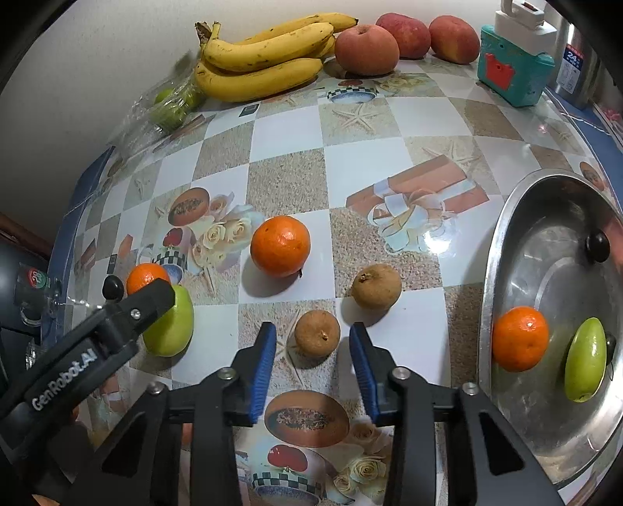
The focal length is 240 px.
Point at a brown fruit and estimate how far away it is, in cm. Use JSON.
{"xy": [316, 333], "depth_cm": 11.8}
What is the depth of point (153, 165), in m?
0.243
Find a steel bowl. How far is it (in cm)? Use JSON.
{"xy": [502, 233], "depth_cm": 9.6}
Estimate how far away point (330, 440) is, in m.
0.117
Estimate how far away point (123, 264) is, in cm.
20.8
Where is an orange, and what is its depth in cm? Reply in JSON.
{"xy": [280, 246], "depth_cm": 12.8}
